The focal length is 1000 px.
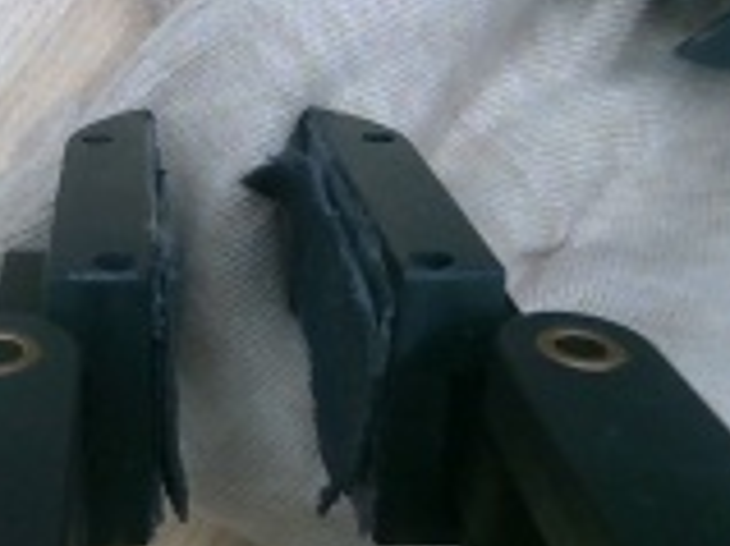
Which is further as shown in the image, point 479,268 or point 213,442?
point 213,442

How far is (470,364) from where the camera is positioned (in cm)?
7.8

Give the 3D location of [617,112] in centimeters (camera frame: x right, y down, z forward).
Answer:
(2.6, -1.7, 11.1)

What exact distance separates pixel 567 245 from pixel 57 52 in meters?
0.07

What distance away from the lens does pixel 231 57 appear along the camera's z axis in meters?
0.09

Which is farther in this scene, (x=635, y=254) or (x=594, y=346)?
(x=635, y=254)

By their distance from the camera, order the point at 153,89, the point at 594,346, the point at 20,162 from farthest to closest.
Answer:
the point at 20,162
the point at 153,89
the point at 594,346

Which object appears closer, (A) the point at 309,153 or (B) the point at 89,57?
(A) the point at 309,153

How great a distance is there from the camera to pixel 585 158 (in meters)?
0.11

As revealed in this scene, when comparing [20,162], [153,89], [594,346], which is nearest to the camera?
[594,346]

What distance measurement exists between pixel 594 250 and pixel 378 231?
39mm

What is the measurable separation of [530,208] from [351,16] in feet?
0.09

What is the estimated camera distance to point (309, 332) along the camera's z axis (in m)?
0.09

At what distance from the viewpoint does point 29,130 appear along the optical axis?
12.0cm

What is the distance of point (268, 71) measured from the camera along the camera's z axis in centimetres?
9.4

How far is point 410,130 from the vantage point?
0.337ft

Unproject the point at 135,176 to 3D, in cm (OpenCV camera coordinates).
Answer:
(-2.0, -0.8, 8.5)

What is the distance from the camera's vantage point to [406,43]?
3.83 inches

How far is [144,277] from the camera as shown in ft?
0.24

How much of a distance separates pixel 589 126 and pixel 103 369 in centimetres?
6.0

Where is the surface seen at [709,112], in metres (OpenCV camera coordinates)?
(0.035, -0.017, 0.113)

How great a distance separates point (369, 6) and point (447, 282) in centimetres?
3.3
